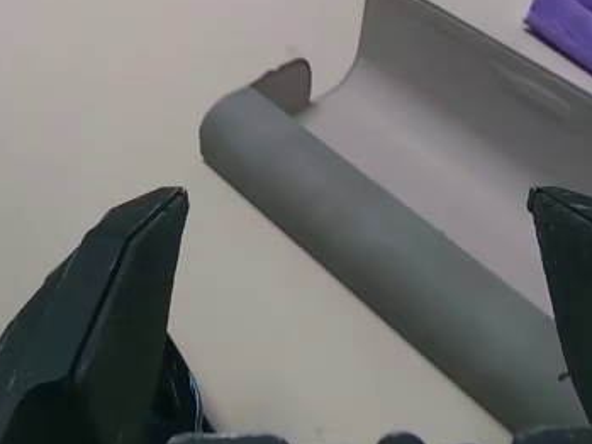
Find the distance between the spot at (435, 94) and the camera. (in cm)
Approx. 25.7 cm
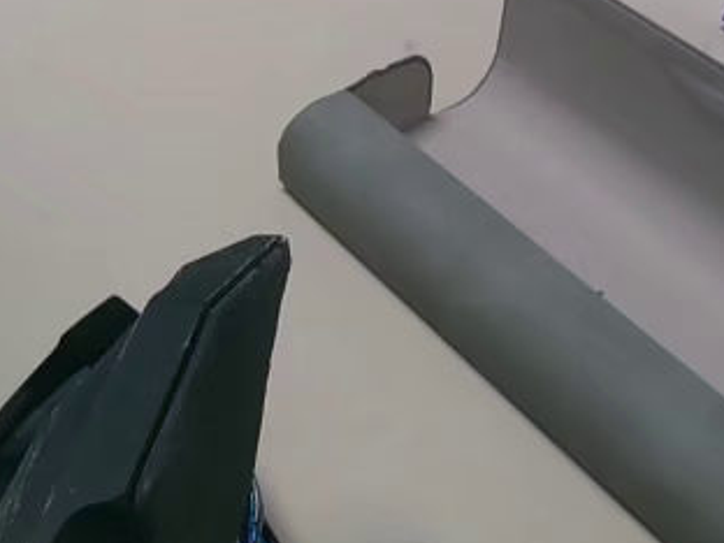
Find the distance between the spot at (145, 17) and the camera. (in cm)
Approx. 29.1 cm
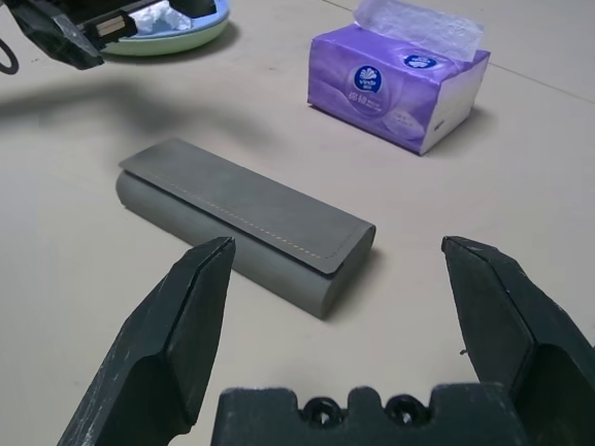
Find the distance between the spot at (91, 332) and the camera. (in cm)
Approx. 19.0 cm
